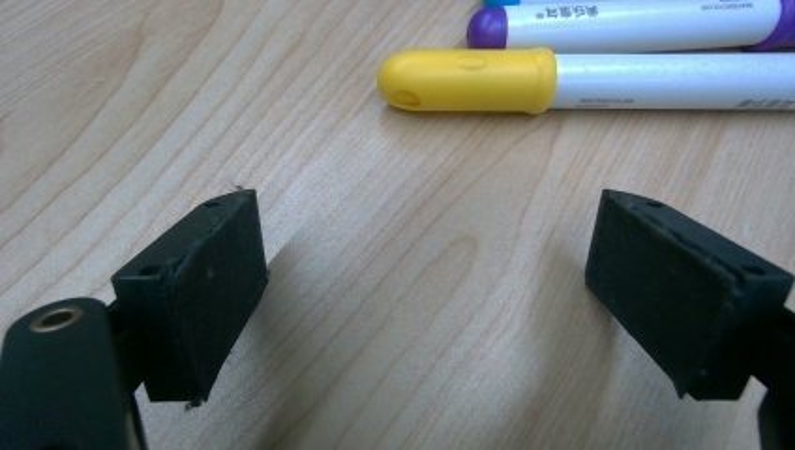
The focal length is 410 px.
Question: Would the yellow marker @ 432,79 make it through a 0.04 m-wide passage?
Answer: Yes

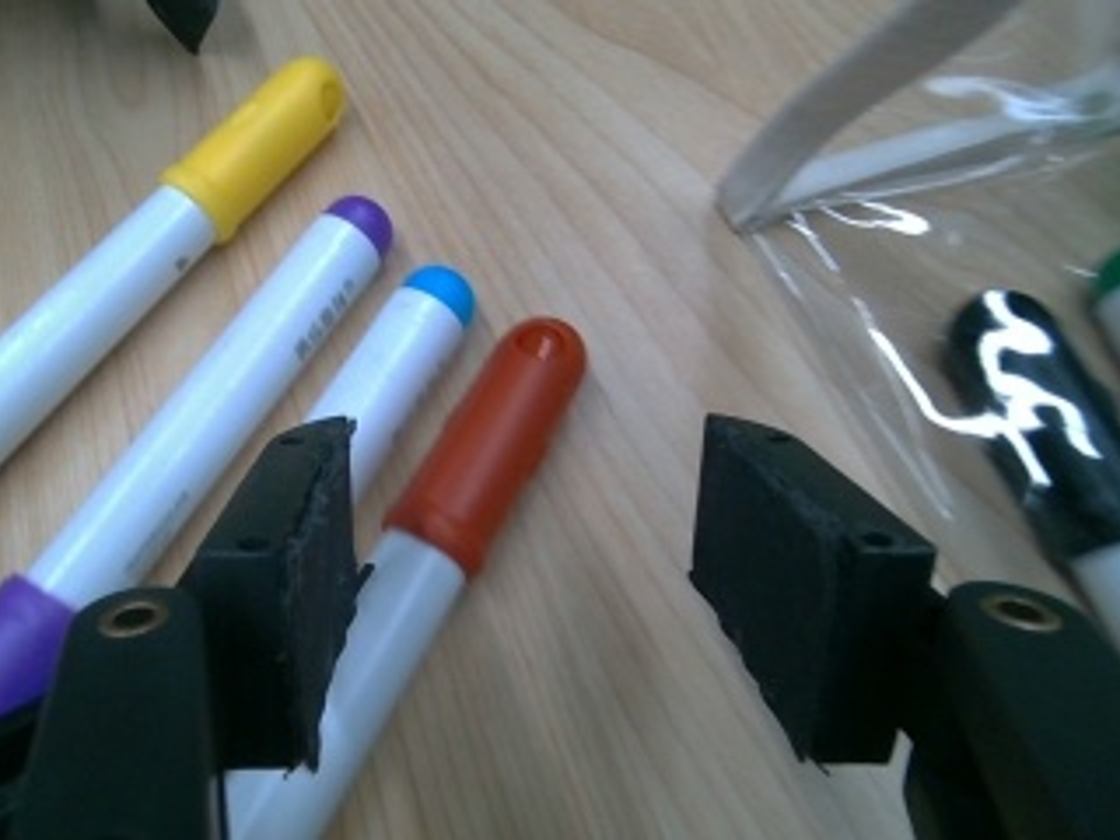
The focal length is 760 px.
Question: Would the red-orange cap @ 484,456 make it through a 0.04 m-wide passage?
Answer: Yes

